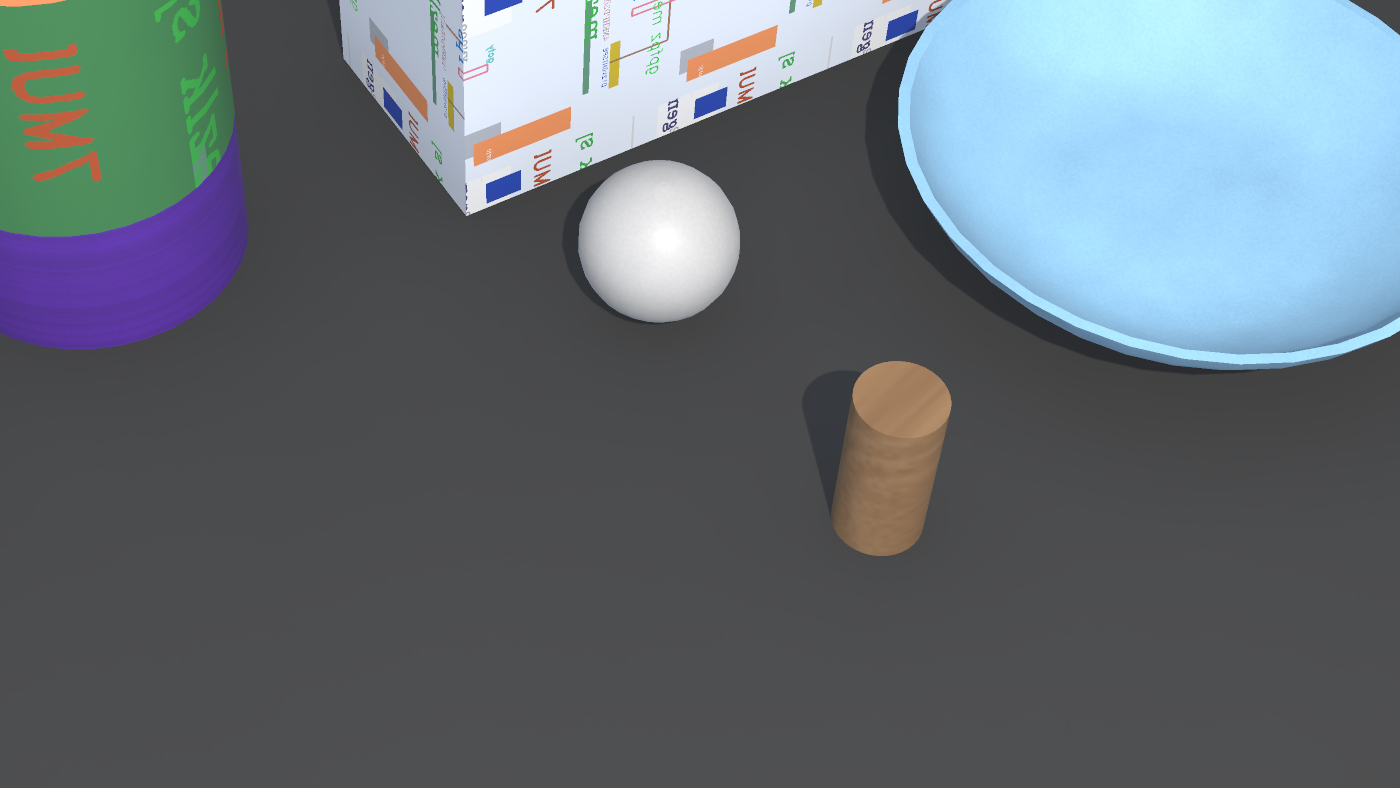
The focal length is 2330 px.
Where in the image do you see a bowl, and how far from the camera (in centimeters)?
[1169,169], 62.2 centimeters

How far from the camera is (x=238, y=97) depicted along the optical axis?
2.041 feet

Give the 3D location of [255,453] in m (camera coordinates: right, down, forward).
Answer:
(-0.105, 0.014, 0.547)

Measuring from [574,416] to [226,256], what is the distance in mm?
96

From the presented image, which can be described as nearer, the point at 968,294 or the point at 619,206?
the point at 619,206

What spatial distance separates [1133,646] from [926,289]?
0.114 meters

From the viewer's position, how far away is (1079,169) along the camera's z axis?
62.0 cm

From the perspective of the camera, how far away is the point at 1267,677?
1.724 feet

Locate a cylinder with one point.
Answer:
(889, 457)

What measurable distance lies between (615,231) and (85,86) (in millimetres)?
127

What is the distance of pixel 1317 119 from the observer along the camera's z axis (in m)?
0.629

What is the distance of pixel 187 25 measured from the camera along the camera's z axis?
512 mm

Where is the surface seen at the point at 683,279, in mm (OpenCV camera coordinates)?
(-4, -27, 555)

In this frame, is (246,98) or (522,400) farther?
(246,98)

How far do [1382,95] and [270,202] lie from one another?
0.968ft

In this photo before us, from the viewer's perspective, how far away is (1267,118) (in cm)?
63.3

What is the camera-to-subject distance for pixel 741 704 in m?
0.512

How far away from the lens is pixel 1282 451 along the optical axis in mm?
568

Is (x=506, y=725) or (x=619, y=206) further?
(x=619, y=206)
